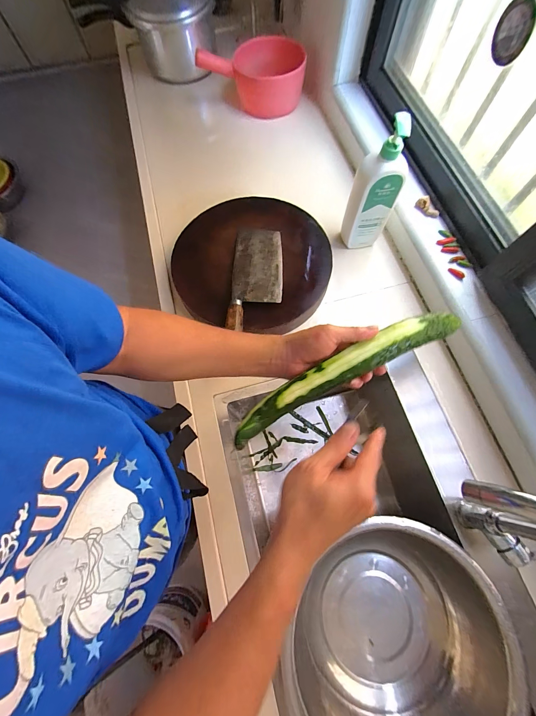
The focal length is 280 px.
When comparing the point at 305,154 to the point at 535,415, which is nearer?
the point at 535,415

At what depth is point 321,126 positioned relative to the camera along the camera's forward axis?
35.40 inches

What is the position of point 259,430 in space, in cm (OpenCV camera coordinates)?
(-1.1, 9.2, 36.4)

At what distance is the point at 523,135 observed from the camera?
57.0 centimetres

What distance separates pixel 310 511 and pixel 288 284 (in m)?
0.469

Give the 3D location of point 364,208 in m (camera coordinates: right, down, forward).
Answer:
(0.202, -0.314, 0.599)

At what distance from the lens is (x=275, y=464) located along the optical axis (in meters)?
0.740

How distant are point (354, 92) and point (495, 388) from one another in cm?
85.6

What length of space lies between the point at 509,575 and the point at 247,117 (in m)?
1.356

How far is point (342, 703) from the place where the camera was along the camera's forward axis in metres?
0.487

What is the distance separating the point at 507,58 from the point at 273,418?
0.684 metres

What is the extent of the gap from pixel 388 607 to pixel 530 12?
3.336 ft

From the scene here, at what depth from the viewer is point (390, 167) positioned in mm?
529

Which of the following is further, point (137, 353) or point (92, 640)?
point (137, 353)

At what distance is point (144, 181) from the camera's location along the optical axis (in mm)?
747

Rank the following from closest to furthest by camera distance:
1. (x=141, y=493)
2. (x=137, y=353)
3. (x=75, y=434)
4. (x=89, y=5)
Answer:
(x=75, y=434) → (x=141, y=493) → (x=137, y=353) → (x=89, y=5)

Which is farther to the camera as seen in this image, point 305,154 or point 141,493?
point 305,154

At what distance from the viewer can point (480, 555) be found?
52.0 centimetres

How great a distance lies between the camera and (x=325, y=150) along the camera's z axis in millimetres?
954

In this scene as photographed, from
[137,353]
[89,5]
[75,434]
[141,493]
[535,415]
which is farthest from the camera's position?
[89,5]

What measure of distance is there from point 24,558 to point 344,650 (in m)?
0.625

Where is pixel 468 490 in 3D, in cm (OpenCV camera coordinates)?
(21.0, 13.8, 29.8)

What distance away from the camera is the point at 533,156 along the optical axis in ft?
1.908
